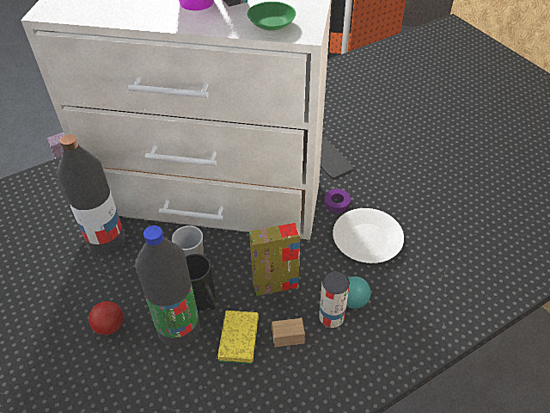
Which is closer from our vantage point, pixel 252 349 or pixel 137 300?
pixel 252 349

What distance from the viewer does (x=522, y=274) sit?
1.23 m

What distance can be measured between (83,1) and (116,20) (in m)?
0.10

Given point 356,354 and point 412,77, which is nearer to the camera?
point 356,354

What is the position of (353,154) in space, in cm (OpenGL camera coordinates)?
(21.3, 14.1, -150.4)

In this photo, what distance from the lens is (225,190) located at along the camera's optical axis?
121.3cm

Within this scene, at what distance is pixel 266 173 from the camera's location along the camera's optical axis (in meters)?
1.15

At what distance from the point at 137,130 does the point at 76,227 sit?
1.178 feet

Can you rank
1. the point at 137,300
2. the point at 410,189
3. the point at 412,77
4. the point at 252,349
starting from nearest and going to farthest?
1. the point at 252,349
2. the point at 137,300
3. the point at 410,189
4. the point at 412,77

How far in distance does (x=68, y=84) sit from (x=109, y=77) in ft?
0.30

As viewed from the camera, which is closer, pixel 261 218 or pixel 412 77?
pixel 261 218

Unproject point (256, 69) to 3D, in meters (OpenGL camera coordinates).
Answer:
(-0.032, 0.238, -0.968)

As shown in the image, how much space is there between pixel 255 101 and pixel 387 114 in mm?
704

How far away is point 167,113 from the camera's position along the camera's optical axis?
1.09 metres

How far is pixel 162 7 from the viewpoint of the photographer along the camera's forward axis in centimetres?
101.6

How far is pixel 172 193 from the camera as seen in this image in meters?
1.25

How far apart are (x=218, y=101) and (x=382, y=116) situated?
0.71 metres

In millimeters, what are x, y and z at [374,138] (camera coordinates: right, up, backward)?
(276, 188, -1546)

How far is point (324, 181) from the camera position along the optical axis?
1.44m

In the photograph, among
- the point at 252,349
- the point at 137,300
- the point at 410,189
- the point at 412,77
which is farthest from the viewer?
the point at 412,77

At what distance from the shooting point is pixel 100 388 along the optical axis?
1.07 m

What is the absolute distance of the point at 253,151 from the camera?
111.2 cm

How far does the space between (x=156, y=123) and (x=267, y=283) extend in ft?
1.31
